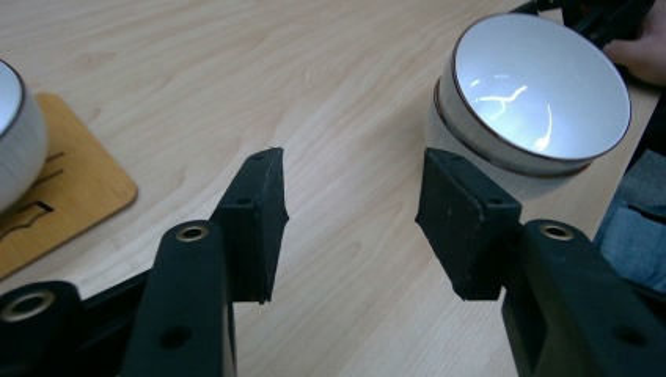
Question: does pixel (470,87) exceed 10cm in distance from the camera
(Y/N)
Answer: Y

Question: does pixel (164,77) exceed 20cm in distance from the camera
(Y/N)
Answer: Y

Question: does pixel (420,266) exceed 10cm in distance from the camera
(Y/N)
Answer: Y

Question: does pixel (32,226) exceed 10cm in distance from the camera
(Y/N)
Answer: Y

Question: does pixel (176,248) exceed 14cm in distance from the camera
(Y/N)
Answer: N

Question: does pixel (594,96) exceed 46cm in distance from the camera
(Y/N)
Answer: N

